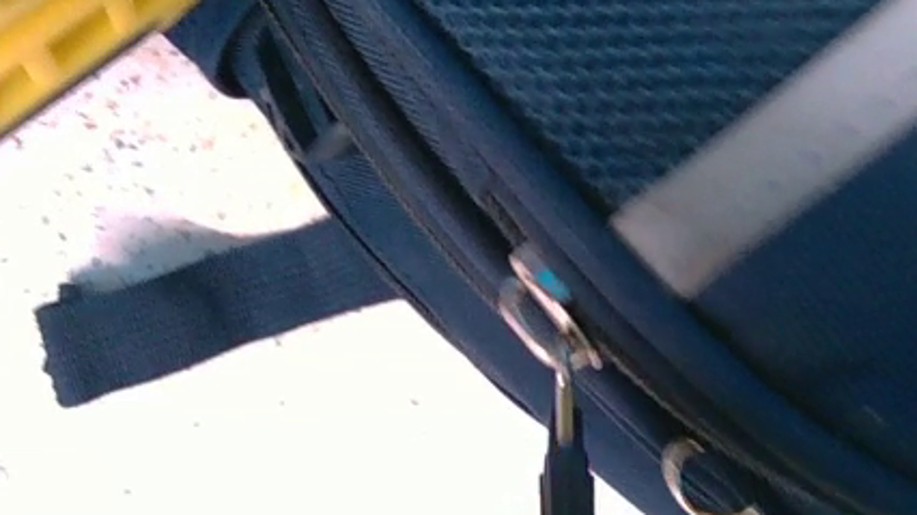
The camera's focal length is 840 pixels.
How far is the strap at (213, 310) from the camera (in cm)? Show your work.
Actual size ≈ 2.3 cm
Endpoints: (197, 263), (227, 351)
Size in pixels = √((227 - 197)² + (351 - 263)²) = 93 px
Distance from the camera = focal length · actual size / size in pixels = 840 · 2.3 / 93 = 20.8 cm
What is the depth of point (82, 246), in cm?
22.5
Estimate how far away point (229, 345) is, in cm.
21.1
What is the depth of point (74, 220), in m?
0.226
